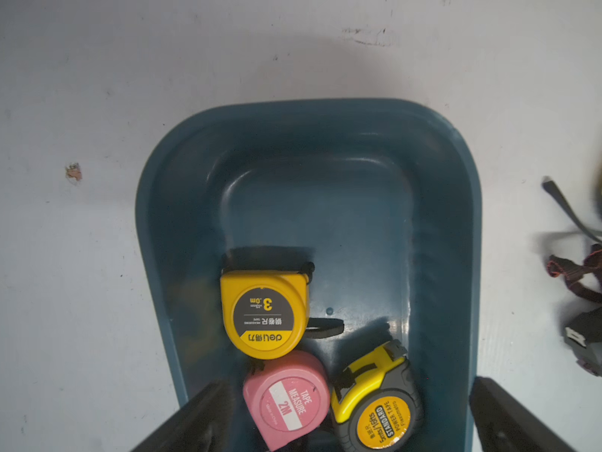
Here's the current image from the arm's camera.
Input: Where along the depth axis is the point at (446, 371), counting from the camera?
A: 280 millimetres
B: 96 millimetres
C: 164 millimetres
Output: C: 164 millimetres
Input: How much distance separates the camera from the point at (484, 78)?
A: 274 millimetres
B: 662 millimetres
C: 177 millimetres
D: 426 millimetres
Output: C: 177 millimetres
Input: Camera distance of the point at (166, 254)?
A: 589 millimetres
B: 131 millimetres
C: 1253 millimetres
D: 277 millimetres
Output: B: 131 millimetres
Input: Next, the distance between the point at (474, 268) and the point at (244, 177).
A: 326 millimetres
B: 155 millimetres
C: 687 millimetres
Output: B: 155 millimetres
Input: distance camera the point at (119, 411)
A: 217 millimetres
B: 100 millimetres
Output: A: 217 millimetres
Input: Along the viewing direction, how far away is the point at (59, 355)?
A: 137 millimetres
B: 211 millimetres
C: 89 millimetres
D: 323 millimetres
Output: B: 211 millimetres
